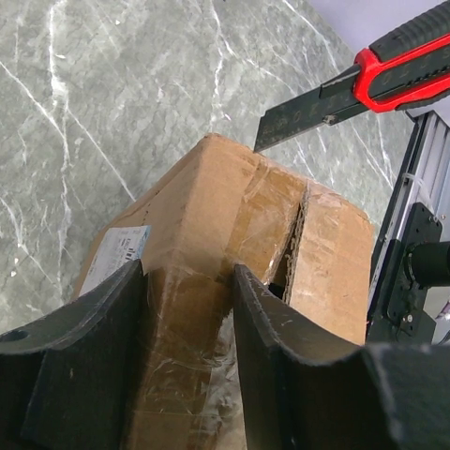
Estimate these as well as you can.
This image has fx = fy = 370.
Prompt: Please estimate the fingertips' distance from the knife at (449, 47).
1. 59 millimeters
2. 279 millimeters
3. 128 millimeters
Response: 3

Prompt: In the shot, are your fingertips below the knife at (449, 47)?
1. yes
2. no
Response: 1

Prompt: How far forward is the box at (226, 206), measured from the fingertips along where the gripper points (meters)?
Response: 0.018 meters.

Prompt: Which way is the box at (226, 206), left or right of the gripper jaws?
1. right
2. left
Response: 1

